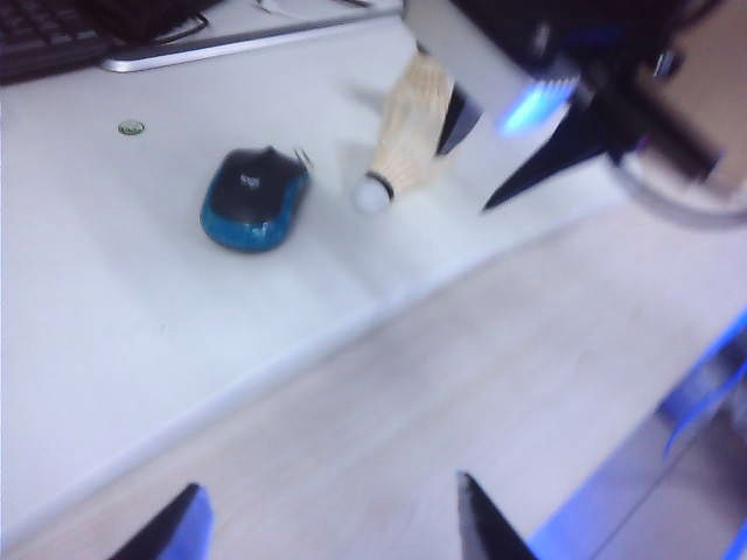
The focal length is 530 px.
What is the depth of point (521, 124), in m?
0.187
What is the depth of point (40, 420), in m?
0.254
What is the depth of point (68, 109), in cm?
40.2
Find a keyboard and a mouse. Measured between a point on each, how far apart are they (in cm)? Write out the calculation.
Keyboard: pixel (48, 37), depth ≈ 40.7 cm
Mouse: pixel (258, 189), depth ≈ 33.0 cm
Offset across the image ≈ 22.2 cm
Depth offset = 40.7 - 33.0 = 7.7 cm
Straight-line distance = √(offset across the image² + depth offset²) = √(22.2² + 7.7²) = 23.5 cm
